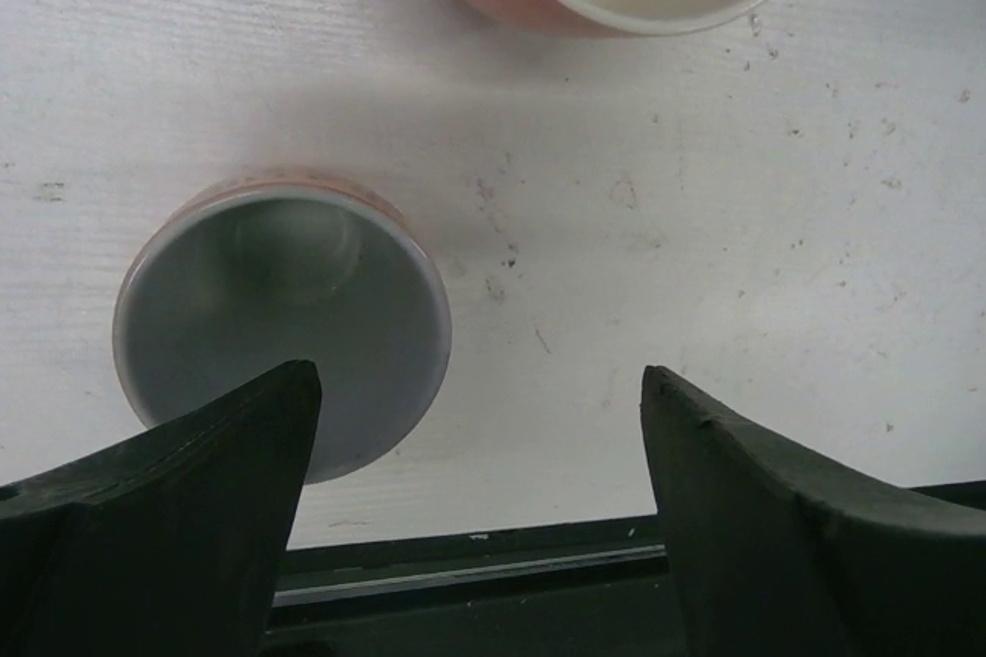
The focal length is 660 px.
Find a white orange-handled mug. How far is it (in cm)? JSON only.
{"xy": [282, 323], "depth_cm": 21.2}
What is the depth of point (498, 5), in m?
0.15
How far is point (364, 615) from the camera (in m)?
0.28
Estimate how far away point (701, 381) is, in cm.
28.2
